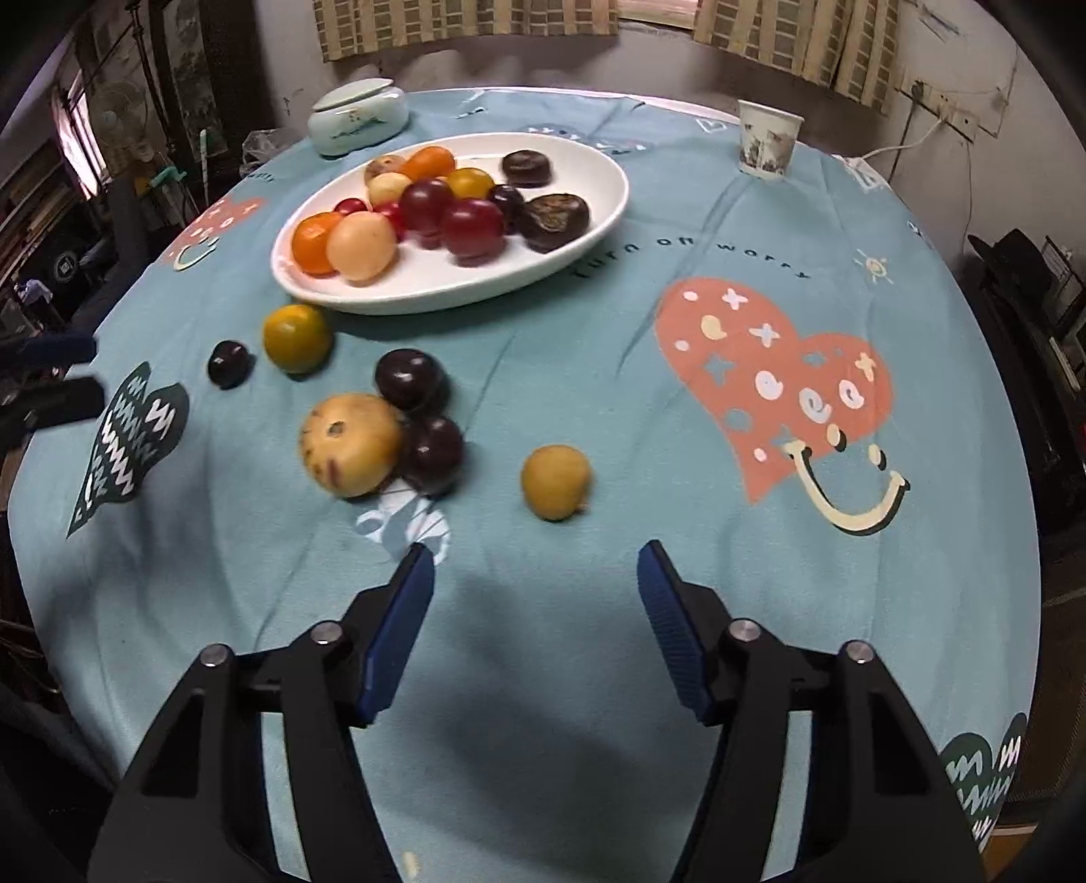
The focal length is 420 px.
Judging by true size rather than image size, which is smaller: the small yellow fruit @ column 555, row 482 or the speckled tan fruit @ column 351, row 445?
the small yellow fruit
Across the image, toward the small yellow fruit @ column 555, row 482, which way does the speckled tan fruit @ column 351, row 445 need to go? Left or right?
right
